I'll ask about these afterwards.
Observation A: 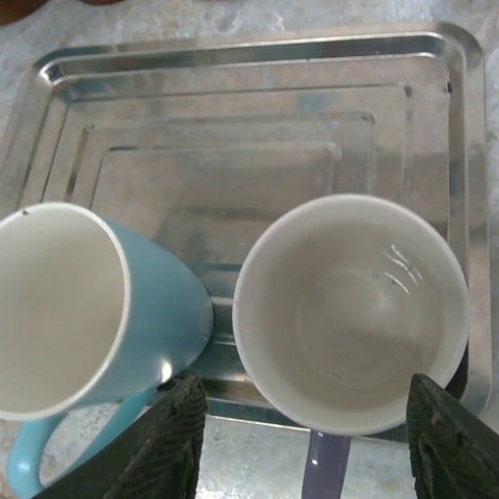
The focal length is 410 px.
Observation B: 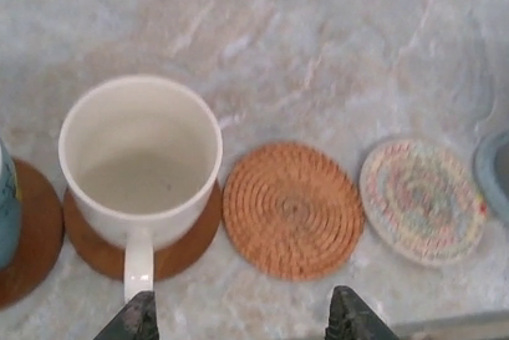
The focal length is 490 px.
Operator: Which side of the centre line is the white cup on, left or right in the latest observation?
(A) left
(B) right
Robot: A
